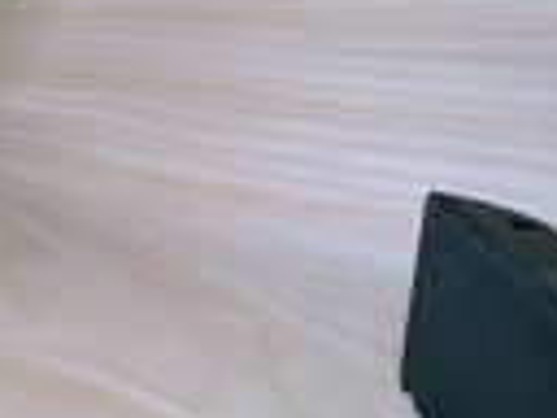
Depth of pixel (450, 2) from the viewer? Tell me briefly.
The distance between the lens and pixel (450, 2) is 10.1 inches.

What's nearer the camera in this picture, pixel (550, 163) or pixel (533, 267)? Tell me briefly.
Comparing pixel (550, 163) and pixel (533, 267), the smaller distance from the camera belongs to pixel (533, 267).

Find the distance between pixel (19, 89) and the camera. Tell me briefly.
Seen from the camera, pixel (19, 89) lies at a depth of 13.4 inches.

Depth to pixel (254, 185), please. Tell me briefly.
Pixel (254, 185) sits 10.2 inches from the camera.

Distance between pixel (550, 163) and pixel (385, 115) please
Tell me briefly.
Going straight from pixel (550, 163) to pixel (385, 115) covers 1.7 inches.

